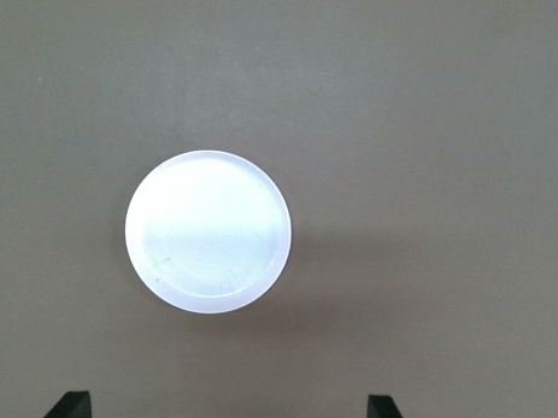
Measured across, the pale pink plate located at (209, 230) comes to eighteen centimetres.
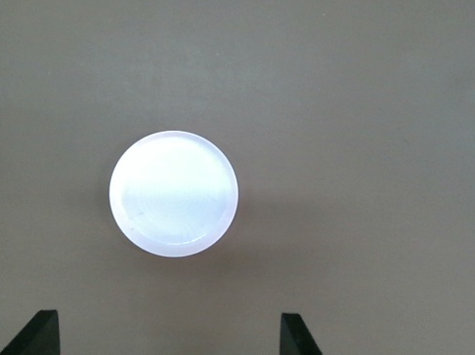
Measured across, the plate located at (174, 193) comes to nineteen centimetres.
